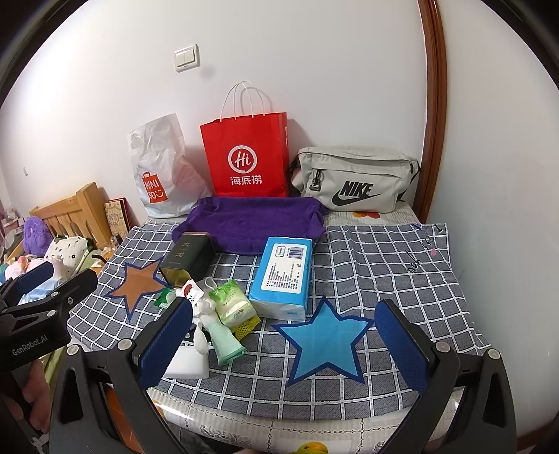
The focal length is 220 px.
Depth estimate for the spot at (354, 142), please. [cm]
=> 62.7 cm.
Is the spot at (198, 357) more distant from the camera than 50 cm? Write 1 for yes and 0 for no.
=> 0
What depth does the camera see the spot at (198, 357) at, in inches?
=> 10.5 in.
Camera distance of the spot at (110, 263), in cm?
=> 46.6 cm.
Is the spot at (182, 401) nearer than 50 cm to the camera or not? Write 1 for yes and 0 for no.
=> 1
